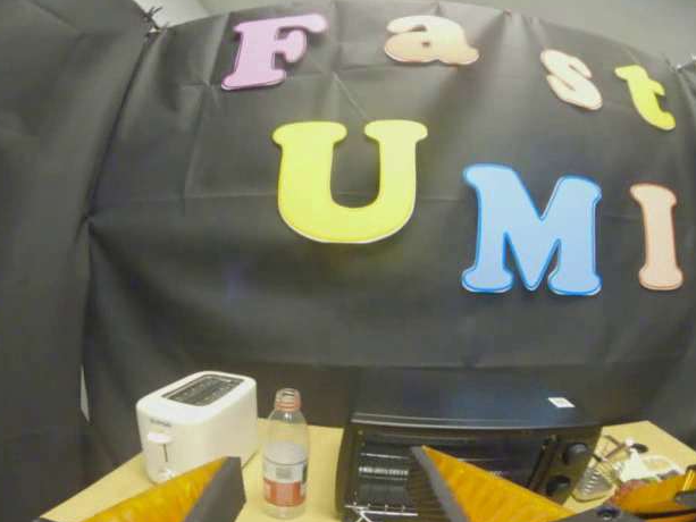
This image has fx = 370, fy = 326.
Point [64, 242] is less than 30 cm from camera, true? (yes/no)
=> no
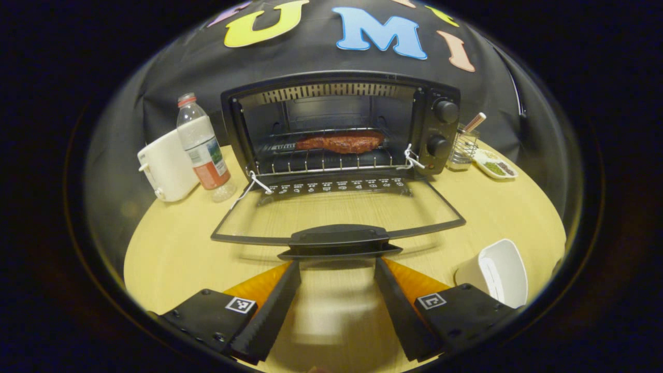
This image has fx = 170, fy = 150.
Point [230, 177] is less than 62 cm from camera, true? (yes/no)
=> yes
